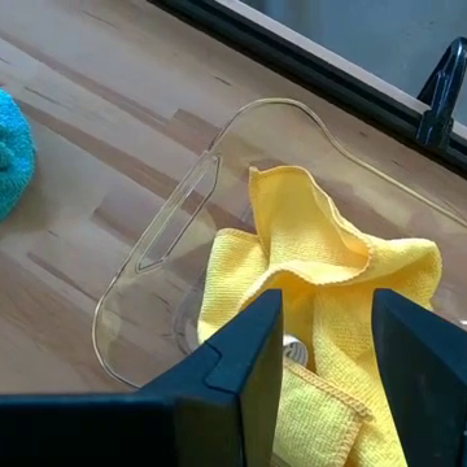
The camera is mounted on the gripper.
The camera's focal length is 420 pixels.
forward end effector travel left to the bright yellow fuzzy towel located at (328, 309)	9.4 cm
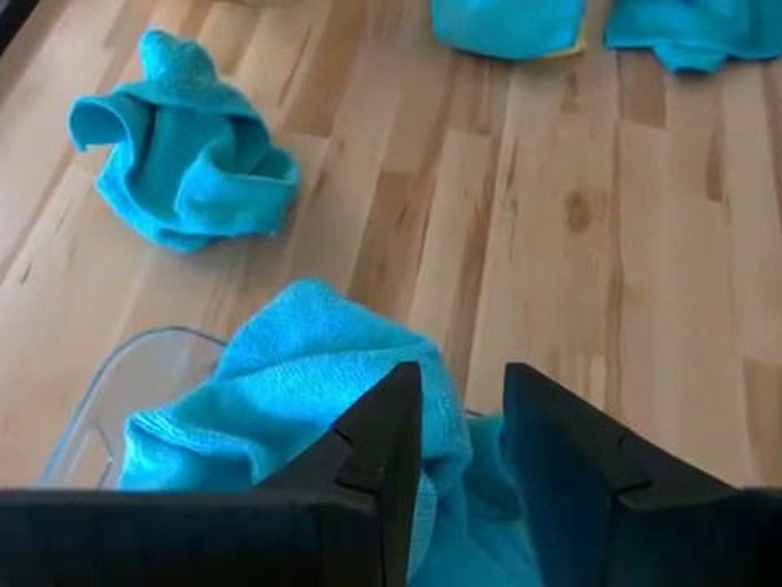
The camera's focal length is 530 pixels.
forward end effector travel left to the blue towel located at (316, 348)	11.5 cm
